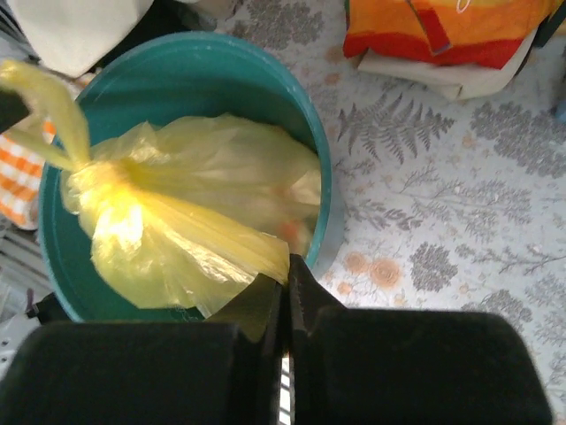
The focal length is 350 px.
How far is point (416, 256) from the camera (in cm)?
44.8
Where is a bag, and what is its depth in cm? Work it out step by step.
Location: (482, 33)
Opposite edges: (347, 34), (528, 34)
Size in the image = 528 - 347 = 181 px
True size ≈ 20.7 cm
Depth = focal length · true size / size in the image = 350 · 20.7 / 181 = 40.0 cm
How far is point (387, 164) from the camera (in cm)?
47.3
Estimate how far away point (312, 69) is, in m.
0.523
